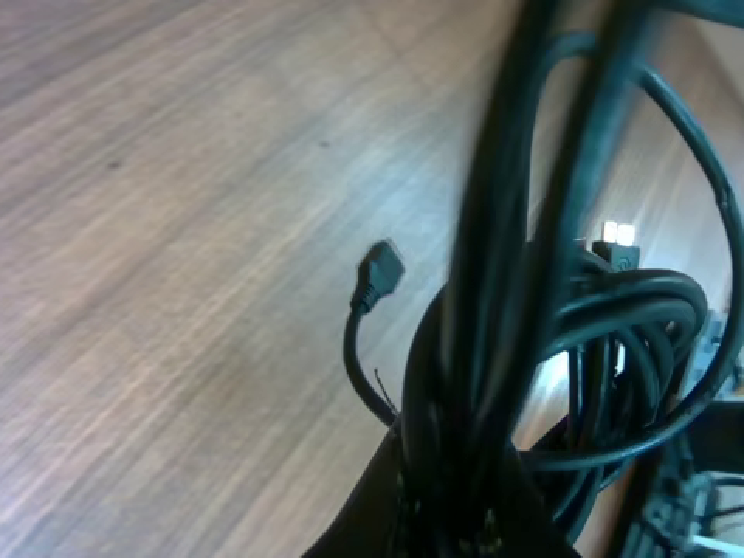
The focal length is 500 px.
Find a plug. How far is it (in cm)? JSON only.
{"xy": [382, 268], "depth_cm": 35.3}
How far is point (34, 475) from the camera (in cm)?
23.3
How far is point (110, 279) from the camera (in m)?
0.264
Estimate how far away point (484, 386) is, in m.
0.085
